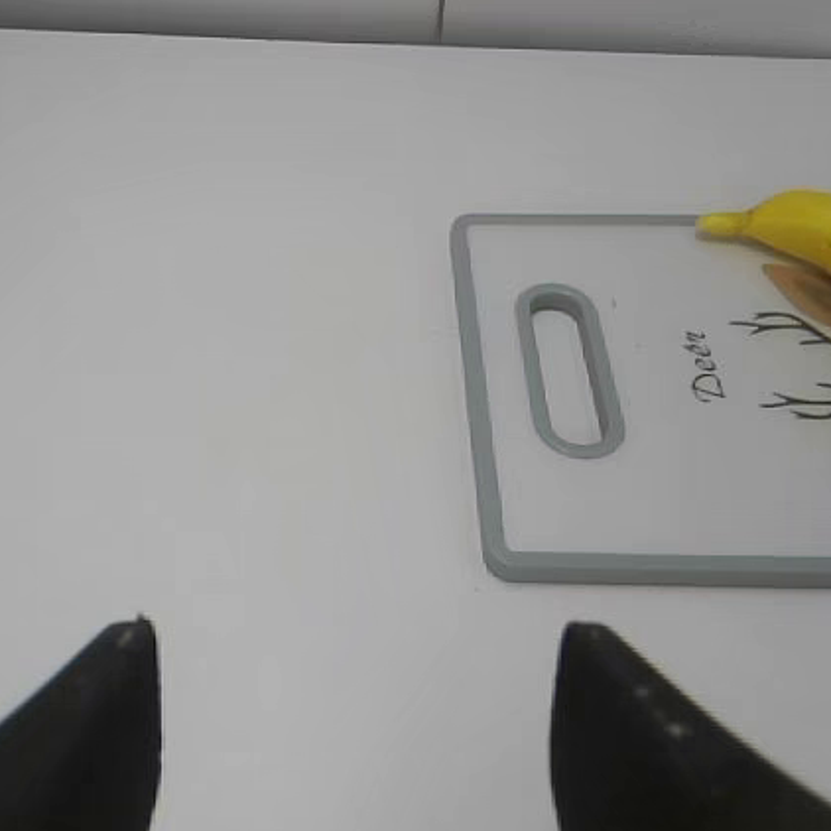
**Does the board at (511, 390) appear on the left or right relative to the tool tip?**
right

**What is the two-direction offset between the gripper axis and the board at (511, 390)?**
7.6 cm right, 6.3 cm down

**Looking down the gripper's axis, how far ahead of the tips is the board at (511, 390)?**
32.9 cm

